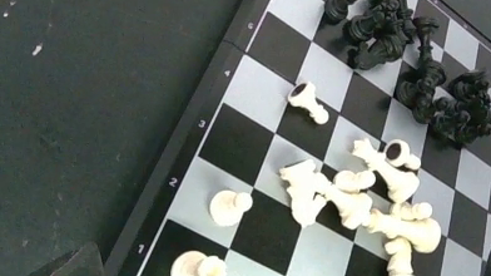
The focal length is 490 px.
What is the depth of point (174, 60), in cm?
25.4
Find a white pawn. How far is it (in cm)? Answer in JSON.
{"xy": [228, 206], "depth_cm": 22.2}
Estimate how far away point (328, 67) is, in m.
0.286
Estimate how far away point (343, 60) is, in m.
0.294
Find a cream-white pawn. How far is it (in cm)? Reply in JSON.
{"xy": [197, 272], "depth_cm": 18.8}
